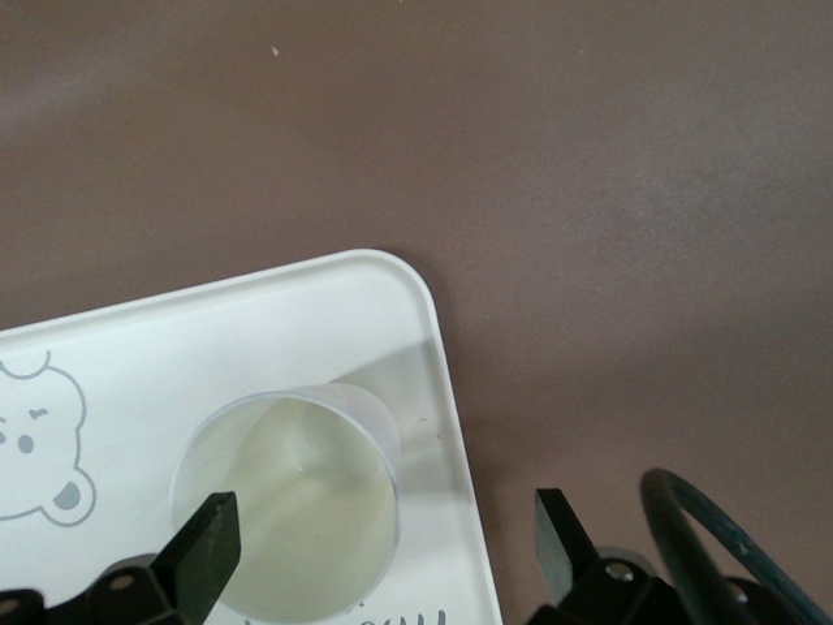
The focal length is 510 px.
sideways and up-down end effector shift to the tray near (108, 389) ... left: 145 mm, then up: 11 mm
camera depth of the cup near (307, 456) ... 240 mm
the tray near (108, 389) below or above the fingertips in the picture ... above
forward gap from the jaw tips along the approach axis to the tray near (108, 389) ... 91 mm
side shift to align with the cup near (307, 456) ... left: 42 mm
